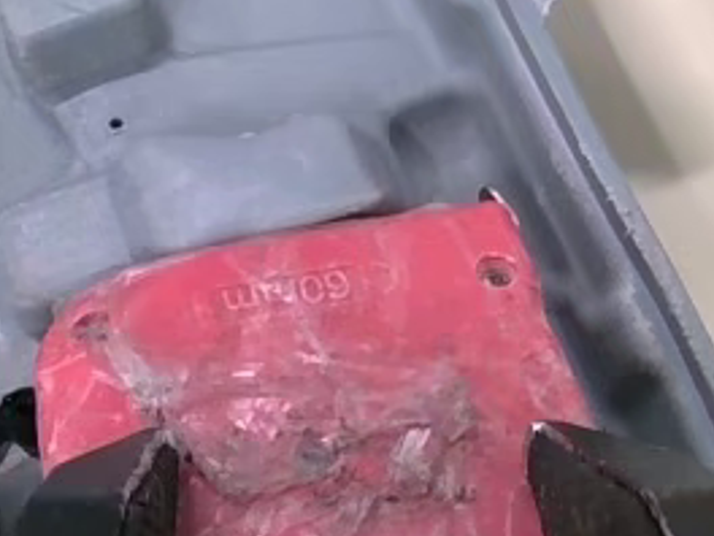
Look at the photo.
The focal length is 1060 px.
The additional distance from the camera to the spot at pixel x=160, y=128, beyond the spot at pixel x=682, y=466, is 55 mm.
